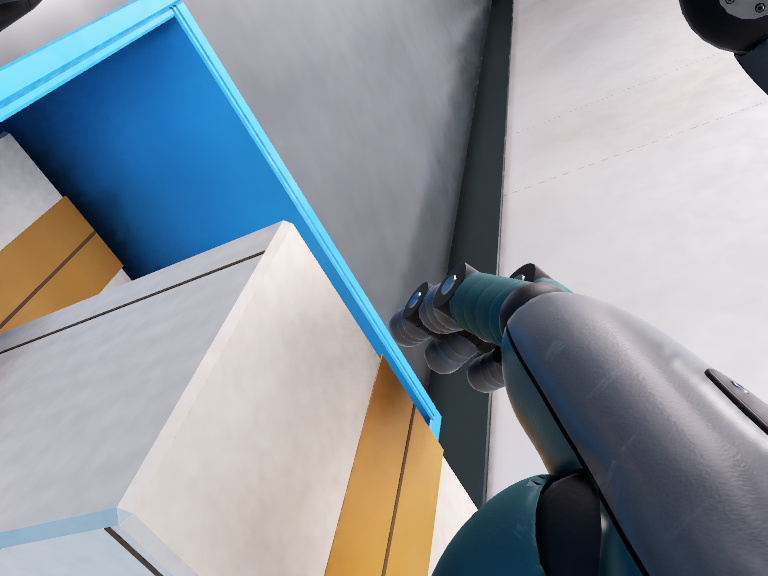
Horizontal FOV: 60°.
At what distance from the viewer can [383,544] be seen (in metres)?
0.179

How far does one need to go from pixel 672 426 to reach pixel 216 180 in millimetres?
297

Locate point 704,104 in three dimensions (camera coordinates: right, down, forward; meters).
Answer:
(0.608, -0.348, 1.248)

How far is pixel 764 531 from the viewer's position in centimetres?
7.3

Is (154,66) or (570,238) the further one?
(570,238)

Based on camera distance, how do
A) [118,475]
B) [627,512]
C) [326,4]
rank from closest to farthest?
[627,512] → [118,475] → [326,4]

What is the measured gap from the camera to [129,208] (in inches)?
14.48

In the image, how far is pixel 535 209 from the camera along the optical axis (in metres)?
1.238

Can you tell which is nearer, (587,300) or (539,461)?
(587,300)

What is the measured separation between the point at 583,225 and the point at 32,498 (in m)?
1.079

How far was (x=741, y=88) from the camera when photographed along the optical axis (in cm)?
123.0

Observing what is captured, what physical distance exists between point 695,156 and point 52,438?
1.176 m

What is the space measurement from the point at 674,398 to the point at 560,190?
3.963ft

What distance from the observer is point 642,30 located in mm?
1715

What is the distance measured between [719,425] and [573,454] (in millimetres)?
21

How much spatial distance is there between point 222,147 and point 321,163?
1.748 ft

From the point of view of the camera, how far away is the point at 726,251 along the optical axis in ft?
2.942

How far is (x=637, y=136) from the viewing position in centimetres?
127.4

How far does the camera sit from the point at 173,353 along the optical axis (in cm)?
15.0

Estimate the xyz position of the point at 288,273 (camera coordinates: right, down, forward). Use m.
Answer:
(-0.026, -0.004, 0.177)

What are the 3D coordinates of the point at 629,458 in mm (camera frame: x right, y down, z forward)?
(33, 23, 89)

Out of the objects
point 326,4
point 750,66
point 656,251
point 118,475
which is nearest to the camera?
point 118,475

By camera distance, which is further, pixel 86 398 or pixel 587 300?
pixel 86 398
